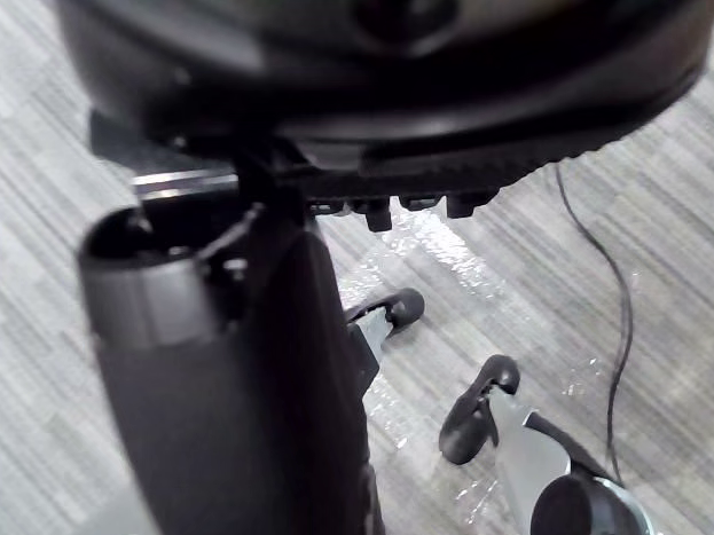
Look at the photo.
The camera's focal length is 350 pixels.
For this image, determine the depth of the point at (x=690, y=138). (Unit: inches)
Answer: It's about 25.0 inches away.
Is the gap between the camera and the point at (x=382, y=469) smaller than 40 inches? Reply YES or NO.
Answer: YES
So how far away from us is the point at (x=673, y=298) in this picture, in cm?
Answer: About 62.5 centimetres.
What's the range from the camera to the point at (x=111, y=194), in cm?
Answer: 74.7 centimetres, roughly.
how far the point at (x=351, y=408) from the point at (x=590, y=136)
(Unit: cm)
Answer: Best guess: 7.2 centimetres.
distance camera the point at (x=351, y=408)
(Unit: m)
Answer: Its depth is about 0.078 metres.
